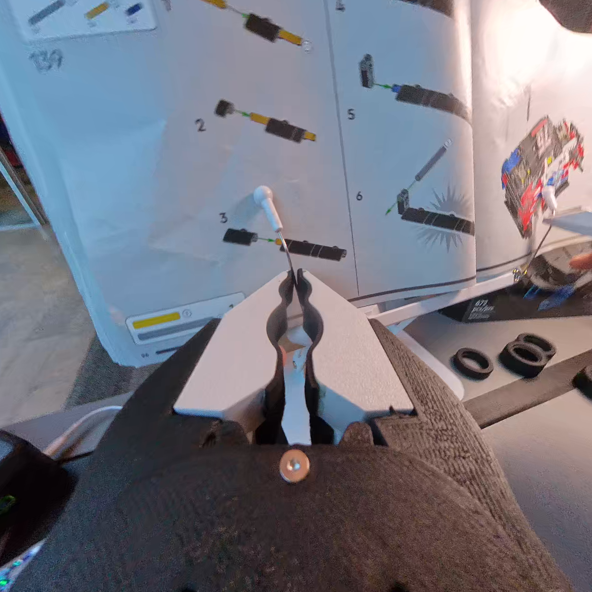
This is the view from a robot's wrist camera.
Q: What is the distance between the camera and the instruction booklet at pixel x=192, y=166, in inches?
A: about 5.0 inches
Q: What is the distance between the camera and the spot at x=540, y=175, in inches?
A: about 8.9 inches
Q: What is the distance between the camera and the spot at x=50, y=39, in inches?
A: about 4.2 inches
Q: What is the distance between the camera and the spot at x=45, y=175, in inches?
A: about 4.7 inches
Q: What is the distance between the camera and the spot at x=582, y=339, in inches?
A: about 14.6 inches
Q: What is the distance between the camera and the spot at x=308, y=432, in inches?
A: about 10.4 inches
